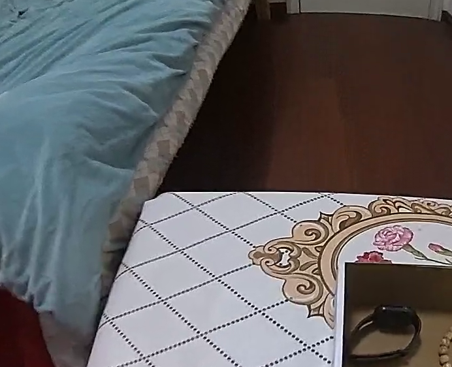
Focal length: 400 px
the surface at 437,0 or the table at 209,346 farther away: the surface at 437,0
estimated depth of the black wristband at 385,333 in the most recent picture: 0.349 m
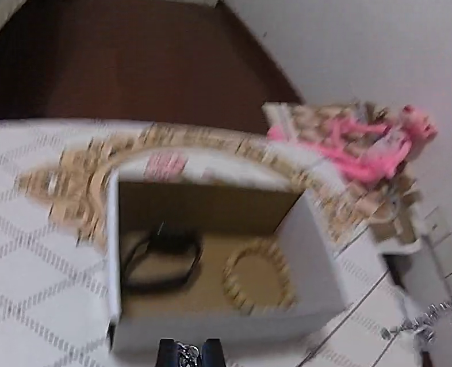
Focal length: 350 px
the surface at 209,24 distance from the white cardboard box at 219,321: 2.180 m
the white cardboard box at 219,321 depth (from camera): 0.222 m
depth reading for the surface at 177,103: 1.344 m
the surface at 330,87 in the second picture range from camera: 1.321 m
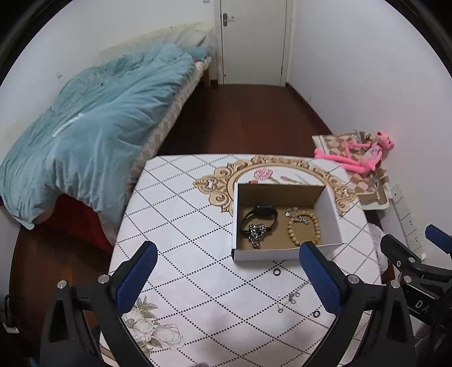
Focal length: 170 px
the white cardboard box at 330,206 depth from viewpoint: 0.279 m
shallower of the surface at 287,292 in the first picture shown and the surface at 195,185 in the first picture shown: the surface at 287,292 in the first picture shown
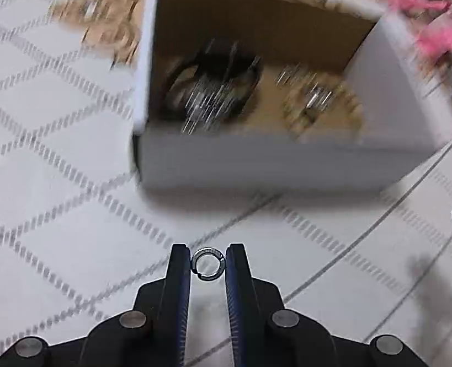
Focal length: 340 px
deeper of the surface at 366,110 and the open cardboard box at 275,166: the surface at 366,110
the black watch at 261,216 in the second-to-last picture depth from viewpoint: 0.344 m
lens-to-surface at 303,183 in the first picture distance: 1.201 m
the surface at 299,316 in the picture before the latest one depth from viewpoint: 0.222 m
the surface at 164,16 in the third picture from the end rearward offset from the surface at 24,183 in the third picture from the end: 1.670 m
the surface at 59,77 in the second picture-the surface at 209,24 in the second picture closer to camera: the surface at 59,77 in the second picture
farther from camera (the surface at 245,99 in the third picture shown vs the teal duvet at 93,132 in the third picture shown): the surface at 245,99 in the third picture shown
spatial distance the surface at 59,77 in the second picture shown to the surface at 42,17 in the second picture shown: 0.741 m
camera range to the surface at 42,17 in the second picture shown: 1.640 m
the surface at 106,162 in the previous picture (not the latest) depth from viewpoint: 0.315 m
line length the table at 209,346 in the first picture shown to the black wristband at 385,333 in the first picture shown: 0.176 m
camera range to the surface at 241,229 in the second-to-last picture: 0.327 m
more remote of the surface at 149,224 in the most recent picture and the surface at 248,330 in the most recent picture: the surface at 149,224 in the most recent picture
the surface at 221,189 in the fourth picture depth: 0.214 m
